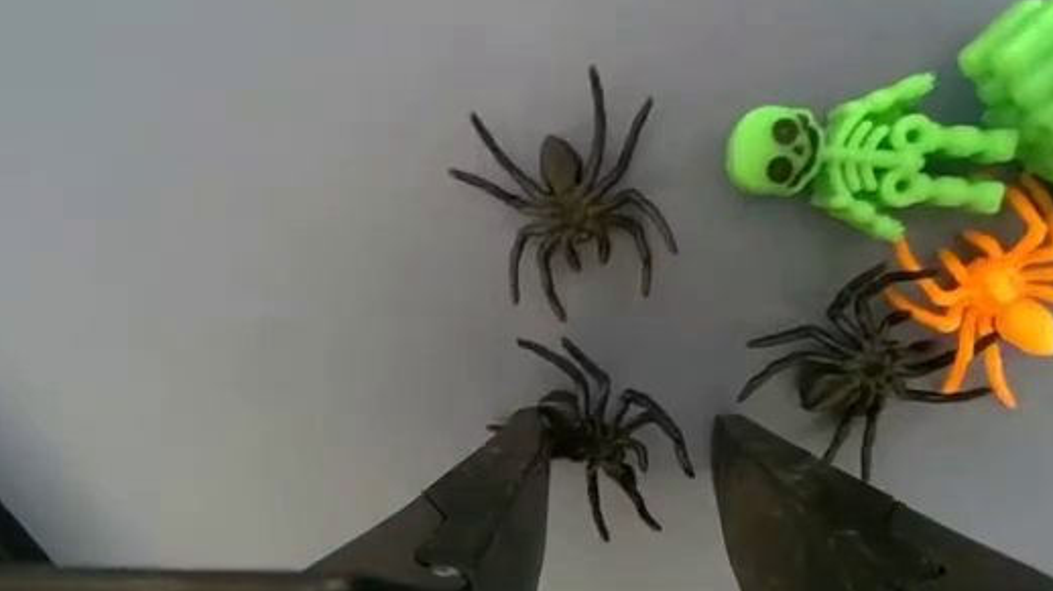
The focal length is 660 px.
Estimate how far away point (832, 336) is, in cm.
9.8
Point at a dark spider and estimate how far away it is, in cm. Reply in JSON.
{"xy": [576, 204], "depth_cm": 9.7}
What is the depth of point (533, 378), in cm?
10.7
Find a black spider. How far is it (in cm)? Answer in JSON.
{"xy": [594, 439], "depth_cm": 10.7}
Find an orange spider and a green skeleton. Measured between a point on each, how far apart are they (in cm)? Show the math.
Orange spider: pixel (1005, 287), depth ≈ 9.0 cm
Green skeleton: pixel (860, 159), depth ≈ 8.4 cm
Gap in the image plane ≈ 2.8 cm
Depth gap = 9.0 − 8.4 = 0.6 cm
Distance = √(gap in the image plane² + depth gap²) = √(2.8² + 0.6²) = 2.9 cm
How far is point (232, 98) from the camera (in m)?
0.103
